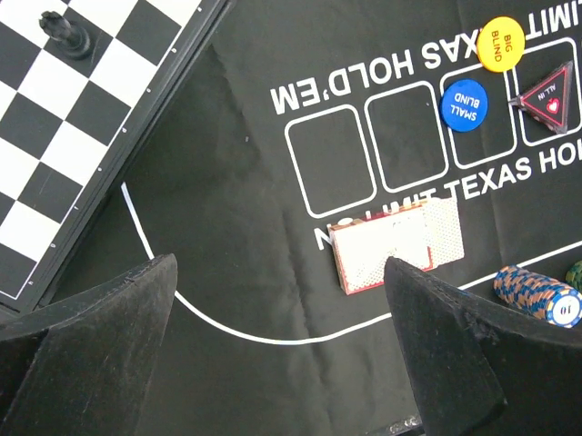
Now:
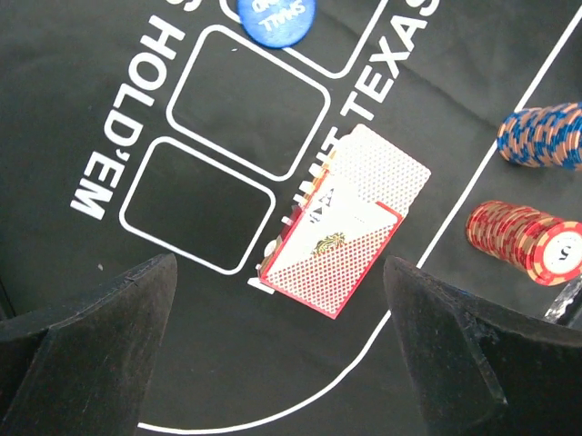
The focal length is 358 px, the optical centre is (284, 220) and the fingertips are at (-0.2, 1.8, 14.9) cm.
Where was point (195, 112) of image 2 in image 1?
[380, 113]
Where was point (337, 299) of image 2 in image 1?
[361, 283]
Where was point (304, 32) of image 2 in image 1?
[464, 130]
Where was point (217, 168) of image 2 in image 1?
[364, 152]
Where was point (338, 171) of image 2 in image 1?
[423, 212]
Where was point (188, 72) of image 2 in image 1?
[397, 91]
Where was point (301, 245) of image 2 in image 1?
[362, 235]
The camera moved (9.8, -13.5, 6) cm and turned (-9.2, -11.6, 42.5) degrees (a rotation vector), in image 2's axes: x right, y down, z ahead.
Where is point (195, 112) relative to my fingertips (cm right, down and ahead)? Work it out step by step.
In image 1: (380, 113)
Lens distortion: small
With the camera's turn undone = (380, 113) rotated by (9.2, 11.6, -42.5) degrees = (330, -27)
Shift in y = -27 - 112 = -139 px
Pixels from centre = -27 - 220 = -247 px
Depth = (focal length * move down - pixels from centre * move ahead) / shift = (358 * (-13.5) - (-247) * 6) / (-139) = (-4833 - (-1482)) / (-139) = -3351 / (-139) = 24.1 cm
Right of the camera: about -6.1 cm
Down from the camera: about -7.4 cm
From the fingertips = (right, down, depth) - fingertips = (-6.1, -7.4, 24.1) - (-0.2, 1.8, 14.9) = (-5.9, -9.2, 9.2) cm
Would closing now pinch that exact spot? no
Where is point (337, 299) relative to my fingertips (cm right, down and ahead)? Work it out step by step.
In image 1: (361, 283)
Lens distortion: small
With the camera's turn undone = (361, 283) rotated by (9.2, 11.6, -42.5) degrees = (438, 132)
Shift in y = 132 - 299 = -167 px
Pixels from centre = 132 - 220 = -88 px
Depth = (focal length * move down - pixels from centre * move ahead) / shift = (358 * (-13.5) - (-88) * 6) / (-167) = (-4833 - (-528)) / (-167) = -4305 / (-167) = 25.8 cm
Right of the camera = (x - centre x) * depth / focal length = (337 - 284) * 25.8 / 358 = 3.8 cm
Down from the camera = (y - centre y) * depth / focal length = (299 - 220) * 25.8 / 358 = 5.7 cm
From the fingertips = (right, down, depth) - fingertips = (3.8, 5.7, 25.8) - (-0.2, 1.8, 14.9) = (4.0, 3.9, 10.9) cm
Would closing now pinch that exact spot? no
